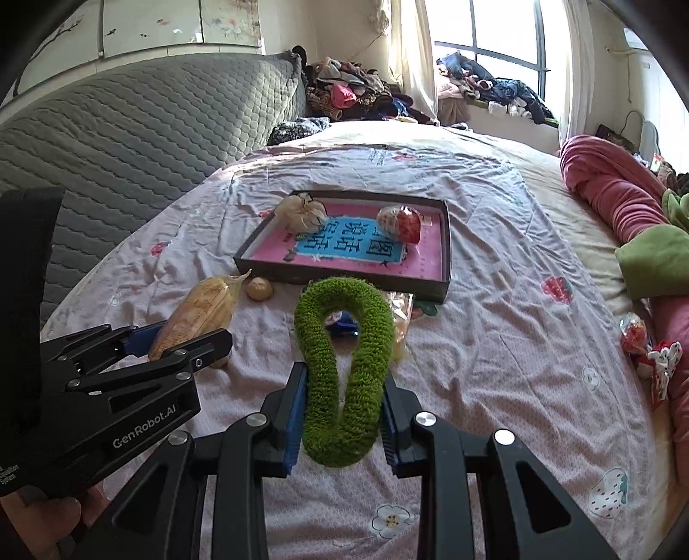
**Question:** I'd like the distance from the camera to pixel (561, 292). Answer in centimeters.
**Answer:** 29.1 cm.

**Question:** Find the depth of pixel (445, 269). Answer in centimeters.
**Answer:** 33.7 cm.

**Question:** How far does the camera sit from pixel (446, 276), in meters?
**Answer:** 0.314 m.

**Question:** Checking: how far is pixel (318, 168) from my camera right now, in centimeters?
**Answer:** 64.0 cm.

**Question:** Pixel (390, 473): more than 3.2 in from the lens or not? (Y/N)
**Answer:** Y.

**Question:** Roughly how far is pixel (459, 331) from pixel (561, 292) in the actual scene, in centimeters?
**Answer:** 20.3 cm.

